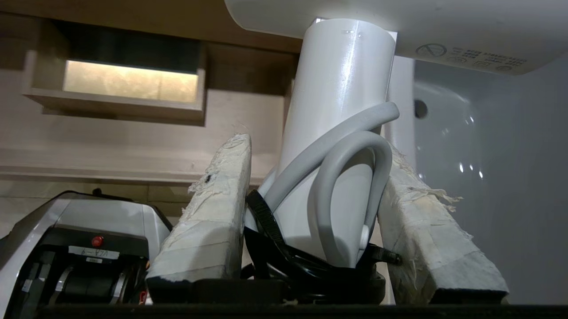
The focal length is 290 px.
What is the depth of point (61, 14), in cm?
60.0
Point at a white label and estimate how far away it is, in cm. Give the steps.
Pixel: (80, 250)
Edge pixels: (68, 249), (118, 255)
Apparent size = √((118 − 68)² + (255 − 249)²) = 50 px
True size ≈ 11.7 cm
Distance = focal length × true size ÷ apparent size = 290 × 11.7 ÷ 50 = 67.9 cm
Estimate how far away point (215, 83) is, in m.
0.802
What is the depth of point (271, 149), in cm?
79.9
